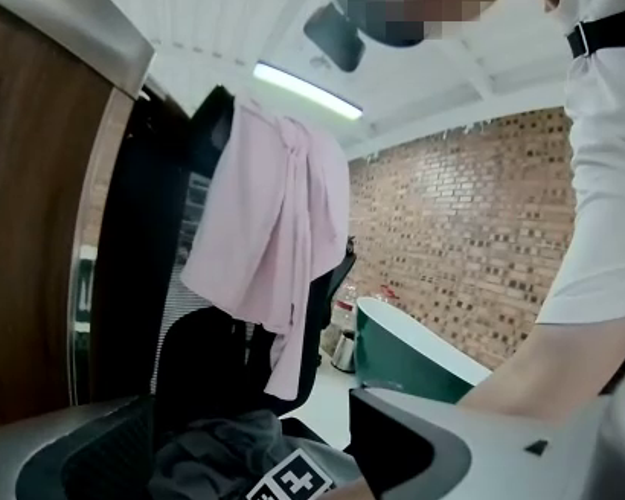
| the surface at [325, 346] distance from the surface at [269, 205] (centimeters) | 223.9 |
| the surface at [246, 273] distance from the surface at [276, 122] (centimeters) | 27.9 |
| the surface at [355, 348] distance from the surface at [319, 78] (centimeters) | 286.8 |
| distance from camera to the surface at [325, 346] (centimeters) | 230.5 |
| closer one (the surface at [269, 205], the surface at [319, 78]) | surface at [269, 205] |
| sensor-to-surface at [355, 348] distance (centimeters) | 168.3 |
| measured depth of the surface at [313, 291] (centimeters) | 48.5 |
